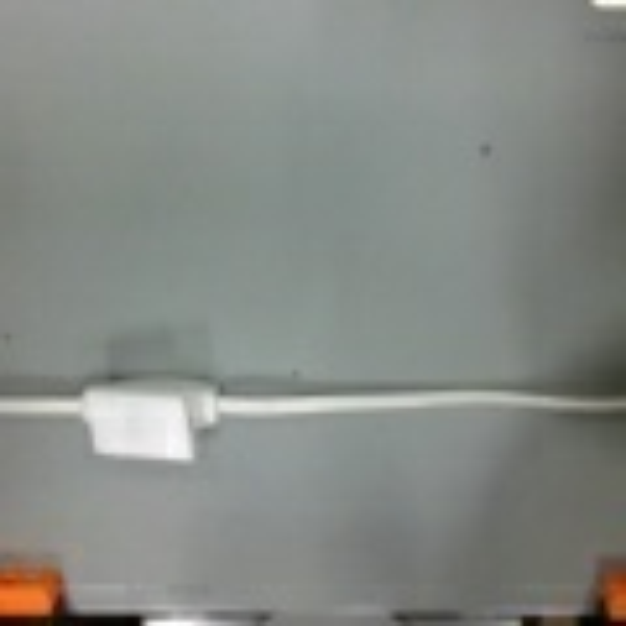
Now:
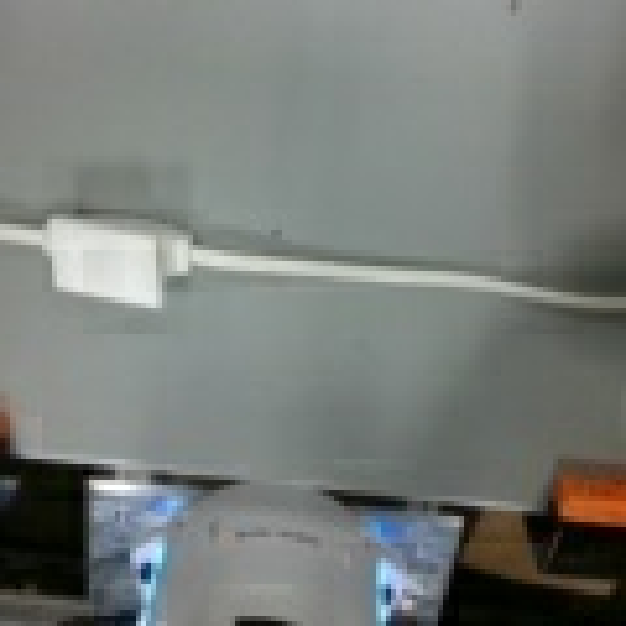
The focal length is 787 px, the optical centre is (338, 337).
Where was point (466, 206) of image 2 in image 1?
[469, 328]
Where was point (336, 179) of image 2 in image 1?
[344, 320]
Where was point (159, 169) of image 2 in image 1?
[180, 331]
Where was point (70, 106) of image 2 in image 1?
[97, 287]
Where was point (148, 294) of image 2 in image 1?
[180, 447]
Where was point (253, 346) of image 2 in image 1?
[284, 481]
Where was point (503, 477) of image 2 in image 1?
[547, 583]
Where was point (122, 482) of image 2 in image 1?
[179, 620]
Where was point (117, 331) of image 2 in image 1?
[156, 482]
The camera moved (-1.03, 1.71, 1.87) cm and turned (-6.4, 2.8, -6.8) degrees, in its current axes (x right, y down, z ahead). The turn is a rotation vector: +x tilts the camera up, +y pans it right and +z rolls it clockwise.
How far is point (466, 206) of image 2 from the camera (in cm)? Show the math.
Same point in image 1: (469, 328)
Lens distortion: small
Corrected for the turn = (469, 328) rotated by (6.4, -2.8, 6.8) degrees = (436, 254)
Parallax in y = 254 - 206 = 48 px
Pixels from centre = 254 - 337 = -83 px
Depth = (focal length * move down - pixels from centre * move ahead) / parallax = (787 * 1.71 - (-83) * 1.87) / 48 = (1345.77 - (-155.21)) / 48 = 1500.98 / 48 = 31.3 cm
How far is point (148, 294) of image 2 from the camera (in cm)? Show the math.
Same point in image 1: (180, 447)
Lens distortion: small
Corrected for the turn = (180, 447) rotated by (6.4, -2.8, 6.8) degrees = (134, 338)
Parallax in y = 338 - 294 = 44 px
Pixels from centre = 338 - 337 = 1 px
Depth = (focal length * move down - pixels from centre * move ahead) / parallax = (787 * 1.71 - 1 * 1.87) / 44 = (1345.77 - 1.87) / 44 = 1343.9 / 44 = 30.5 cm
